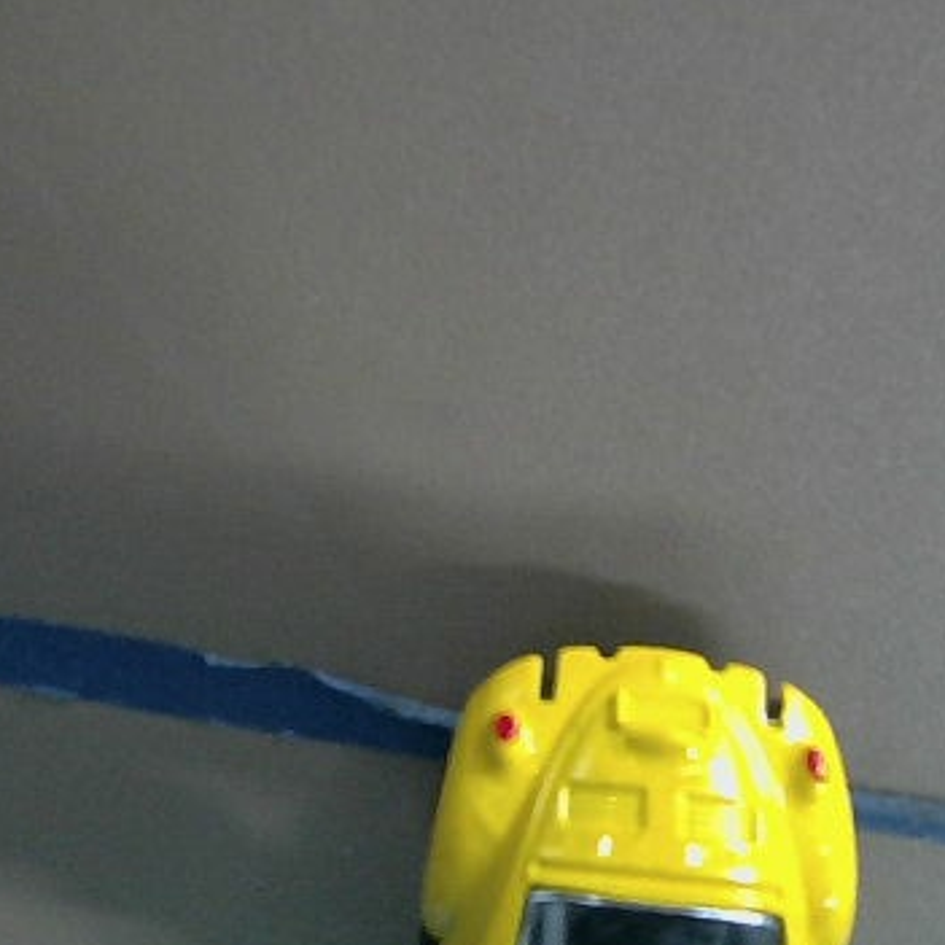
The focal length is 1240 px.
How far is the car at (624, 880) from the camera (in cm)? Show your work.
Physical size ≈ 4.7 cm
Opposite edges: (424, 880), (857, 880)
Apparent size = 857 - 424 = 433 px
Distance = focal length × physical size / apparent size = 1240 × 4.7 / 433 = 13.5 cm
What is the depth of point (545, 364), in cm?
14.3
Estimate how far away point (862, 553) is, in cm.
14.8
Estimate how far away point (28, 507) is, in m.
0.152
